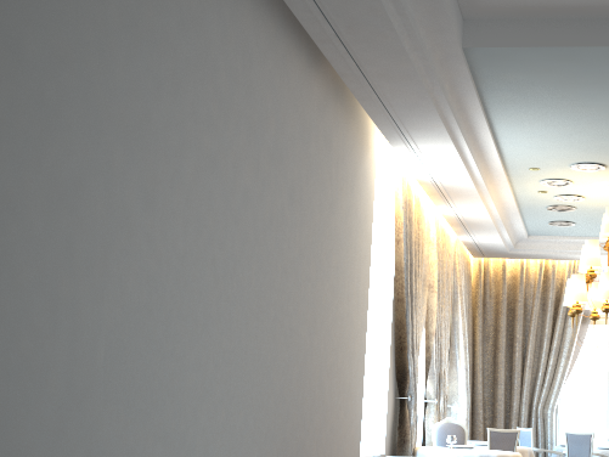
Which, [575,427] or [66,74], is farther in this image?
[575,427]

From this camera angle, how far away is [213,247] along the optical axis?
22.8ft

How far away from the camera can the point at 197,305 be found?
21.9ft

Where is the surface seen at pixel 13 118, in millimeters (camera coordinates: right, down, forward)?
(-1199, -452, 4647)

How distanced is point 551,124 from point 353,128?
2125mm

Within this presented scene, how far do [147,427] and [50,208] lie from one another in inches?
62.7

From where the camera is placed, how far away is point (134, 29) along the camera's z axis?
18.9 ft

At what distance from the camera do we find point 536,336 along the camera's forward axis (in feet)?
61.3

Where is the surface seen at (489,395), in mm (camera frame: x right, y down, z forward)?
(3271, 2962, 18801)

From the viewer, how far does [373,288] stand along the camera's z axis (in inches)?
510

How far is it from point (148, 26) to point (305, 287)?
11.8ft

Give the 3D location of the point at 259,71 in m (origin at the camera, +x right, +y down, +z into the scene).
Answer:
(-0.31, -1.11, 7.79)

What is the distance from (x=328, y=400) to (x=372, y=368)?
2.93 meters

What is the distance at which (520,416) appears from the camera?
18.3m

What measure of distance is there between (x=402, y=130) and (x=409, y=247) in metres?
2.66

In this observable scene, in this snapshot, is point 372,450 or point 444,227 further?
point 444,227

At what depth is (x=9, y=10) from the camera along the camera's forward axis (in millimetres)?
4608

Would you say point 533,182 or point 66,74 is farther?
point 533,182

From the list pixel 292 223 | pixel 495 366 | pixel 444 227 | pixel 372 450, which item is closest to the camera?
pixel 292 223

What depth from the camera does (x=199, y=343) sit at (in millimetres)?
6729

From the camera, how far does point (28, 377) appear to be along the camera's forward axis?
4761 mm

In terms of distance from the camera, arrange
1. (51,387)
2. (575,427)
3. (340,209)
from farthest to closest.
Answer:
(575,427) > (340,209) > (51,387)

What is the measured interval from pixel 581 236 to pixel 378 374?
6.37m
